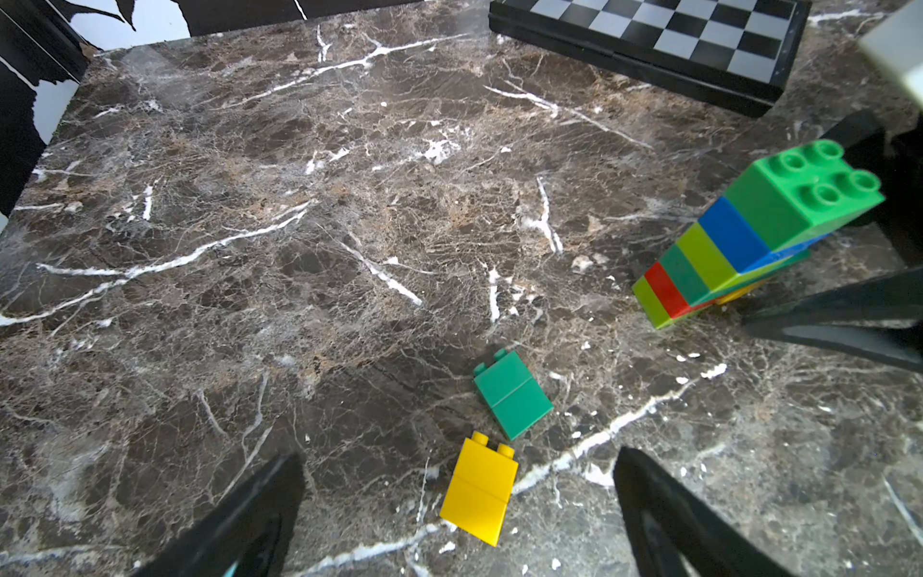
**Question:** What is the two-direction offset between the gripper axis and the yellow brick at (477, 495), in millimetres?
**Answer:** Move 13 millimetres right and 86 millimetres down.

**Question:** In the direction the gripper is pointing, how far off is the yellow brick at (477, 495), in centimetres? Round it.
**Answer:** Around 4 centimetres forward.

